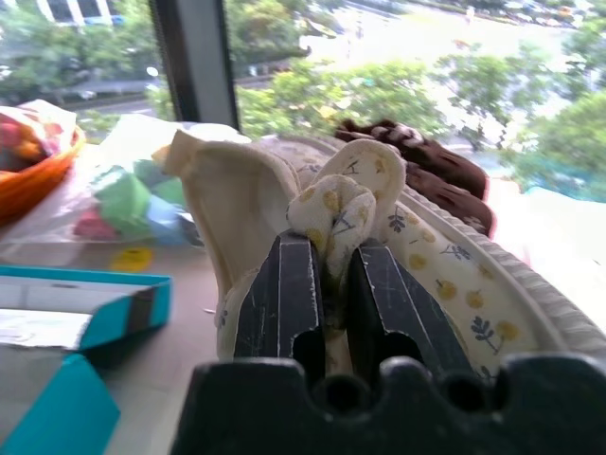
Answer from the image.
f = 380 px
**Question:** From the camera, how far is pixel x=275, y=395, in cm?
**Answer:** About 5.3 cm

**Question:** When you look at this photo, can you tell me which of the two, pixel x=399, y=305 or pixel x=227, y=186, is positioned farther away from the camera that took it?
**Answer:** Pixel x=227, y=186

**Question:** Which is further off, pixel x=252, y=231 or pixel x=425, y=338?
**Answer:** Pixel x=252, y=231

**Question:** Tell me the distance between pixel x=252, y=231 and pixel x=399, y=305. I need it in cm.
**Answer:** About 10.1 cm

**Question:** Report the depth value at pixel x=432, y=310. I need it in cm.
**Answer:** About 7.0 cm

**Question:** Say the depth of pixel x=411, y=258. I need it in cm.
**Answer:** About 11.5 cm

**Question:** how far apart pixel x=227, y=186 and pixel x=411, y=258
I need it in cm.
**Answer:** About 8.1 cm

